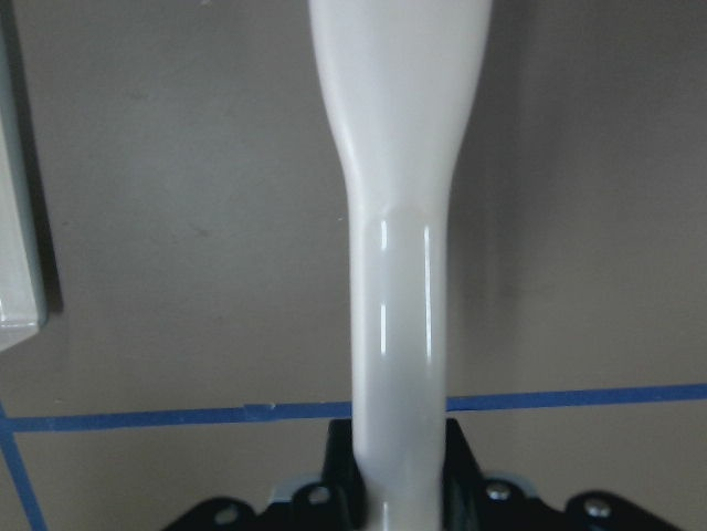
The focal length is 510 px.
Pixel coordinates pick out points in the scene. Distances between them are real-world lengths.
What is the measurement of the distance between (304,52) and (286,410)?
0.595ft

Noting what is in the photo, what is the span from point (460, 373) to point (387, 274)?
16.4cm

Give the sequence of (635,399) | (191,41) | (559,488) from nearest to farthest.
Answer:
(191,41), (635,399), (559,488)

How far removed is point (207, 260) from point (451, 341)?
0.128m

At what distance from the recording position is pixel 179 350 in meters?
0.265

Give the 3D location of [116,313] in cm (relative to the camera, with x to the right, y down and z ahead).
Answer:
(-12.3, 2.6, 25.8)

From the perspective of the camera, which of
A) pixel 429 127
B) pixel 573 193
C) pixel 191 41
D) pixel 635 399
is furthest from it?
pixel 635 399

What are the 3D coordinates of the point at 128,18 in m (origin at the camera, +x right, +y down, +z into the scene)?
(-0.095, -0.100, 0.208)

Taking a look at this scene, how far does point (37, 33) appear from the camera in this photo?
0.692 feet

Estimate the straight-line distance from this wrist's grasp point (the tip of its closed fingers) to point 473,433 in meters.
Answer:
0.138

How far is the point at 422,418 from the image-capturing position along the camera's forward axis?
0.415 feet

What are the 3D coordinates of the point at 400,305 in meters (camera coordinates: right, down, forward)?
(0.010, 0.010, 0.123)

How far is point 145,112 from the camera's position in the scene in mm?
222

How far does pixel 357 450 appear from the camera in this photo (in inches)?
5.14

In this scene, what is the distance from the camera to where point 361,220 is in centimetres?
12.3

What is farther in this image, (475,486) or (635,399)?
(635,399)

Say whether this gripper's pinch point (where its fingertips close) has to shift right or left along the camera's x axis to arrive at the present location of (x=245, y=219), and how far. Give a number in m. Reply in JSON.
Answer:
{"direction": "left", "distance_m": 0.064}

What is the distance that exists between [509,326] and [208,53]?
18.9cm

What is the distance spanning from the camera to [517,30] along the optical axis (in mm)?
209

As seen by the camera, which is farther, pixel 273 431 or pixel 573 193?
pixel 273 431

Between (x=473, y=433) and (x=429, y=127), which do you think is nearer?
(x=429, y=127)

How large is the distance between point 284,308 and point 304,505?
15.1cm

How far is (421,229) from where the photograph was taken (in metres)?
0.121

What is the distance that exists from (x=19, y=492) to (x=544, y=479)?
31.0 centimetres

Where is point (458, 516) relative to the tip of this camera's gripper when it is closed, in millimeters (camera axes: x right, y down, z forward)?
(14, 3, -33)

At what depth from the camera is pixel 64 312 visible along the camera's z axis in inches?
10.19

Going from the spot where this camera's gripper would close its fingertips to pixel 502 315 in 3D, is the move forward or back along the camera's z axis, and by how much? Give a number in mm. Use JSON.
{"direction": "forward", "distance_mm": 97}
